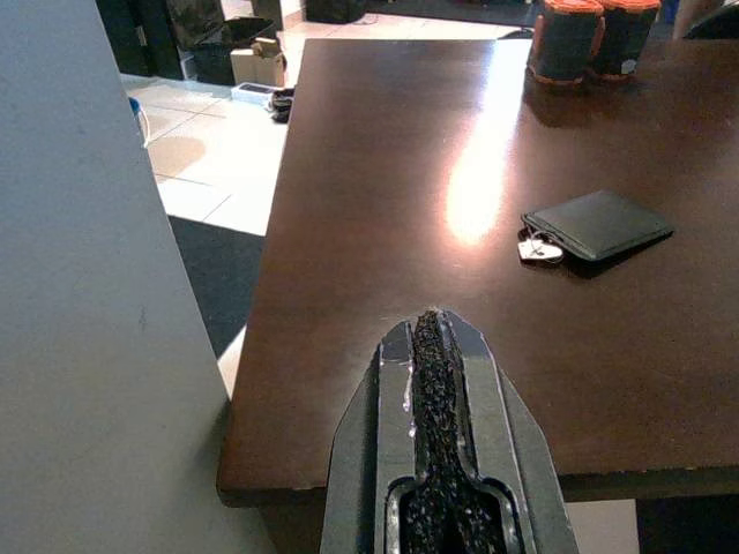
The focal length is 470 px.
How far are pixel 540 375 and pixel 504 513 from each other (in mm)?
198

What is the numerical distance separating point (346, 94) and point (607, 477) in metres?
0.477

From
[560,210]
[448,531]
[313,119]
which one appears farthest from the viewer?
[313,119]

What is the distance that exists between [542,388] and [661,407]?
0.056m

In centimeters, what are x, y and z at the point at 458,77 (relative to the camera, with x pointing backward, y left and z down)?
(-57.7, -11.0, -25.5)

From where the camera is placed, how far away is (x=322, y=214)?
0.360 meters

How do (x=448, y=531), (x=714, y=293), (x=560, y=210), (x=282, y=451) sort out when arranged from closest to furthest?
(x=448, y=531), (x=282, y=451), (x=714, y=293), (x=560, y=210)

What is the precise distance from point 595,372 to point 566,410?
0.032 m

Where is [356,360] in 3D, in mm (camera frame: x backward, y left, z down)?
(-249, 7, 40)

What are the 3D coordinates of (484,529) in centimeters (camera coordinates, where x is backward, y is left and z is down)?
(-6.2, -1.5, 3.2)

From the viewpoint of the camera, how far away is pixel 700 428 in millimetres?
221

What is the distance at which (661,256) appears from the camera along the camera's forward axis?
1.035 feet

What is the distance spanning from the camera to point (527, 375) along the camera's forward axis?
0.246 metres

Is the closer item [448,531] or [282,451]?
[448,531]

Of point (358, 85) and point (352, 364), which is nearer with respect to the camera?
point (352, 364)

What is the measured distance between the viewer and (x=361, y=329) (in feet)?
0.874

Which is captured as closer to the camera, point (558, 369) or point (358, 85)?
point (558, 369)

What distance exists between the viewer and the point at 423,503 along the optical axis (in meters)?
0.063

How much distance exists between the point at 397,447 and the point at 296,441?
6.27 inches

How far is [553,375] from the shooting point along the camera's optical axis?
0.808 ft

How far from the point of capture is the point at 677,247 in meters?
0.323

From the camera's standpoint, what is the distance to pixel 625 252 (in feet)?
1.049
